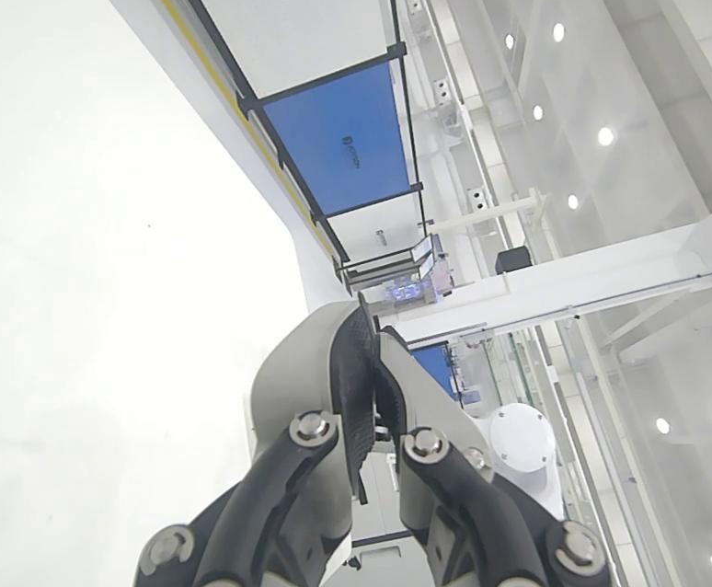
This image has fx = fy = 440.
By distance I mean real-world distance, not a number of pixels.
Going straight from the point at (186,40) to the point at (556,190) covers 4.31 m.
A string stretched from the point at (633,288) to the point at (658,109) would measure 1.64 m.
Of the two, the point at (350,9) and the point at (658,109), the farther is the point at (658,109).
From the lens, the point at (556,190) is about 4.99 m away.
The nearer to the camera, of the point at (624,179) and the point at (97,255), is the point at (97,255).
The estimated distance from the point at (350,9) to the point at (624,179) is 3.31 m.
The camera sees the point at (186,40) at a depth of 2.15 m.
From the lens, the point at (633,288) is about 3.54 m away.
